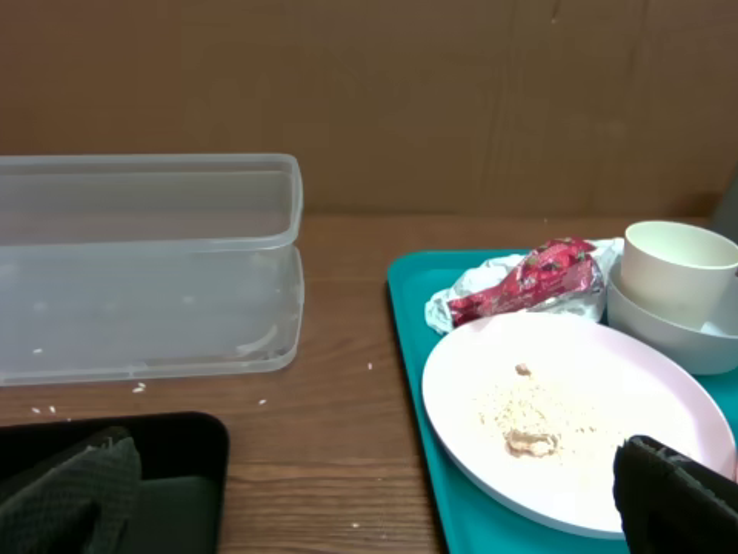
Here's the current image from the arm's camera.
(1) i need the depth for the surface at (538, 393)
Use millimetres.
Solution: 339
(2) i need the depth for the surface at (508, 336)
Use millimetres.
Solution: 375
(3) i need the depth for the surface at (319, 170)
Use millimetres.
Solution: 601
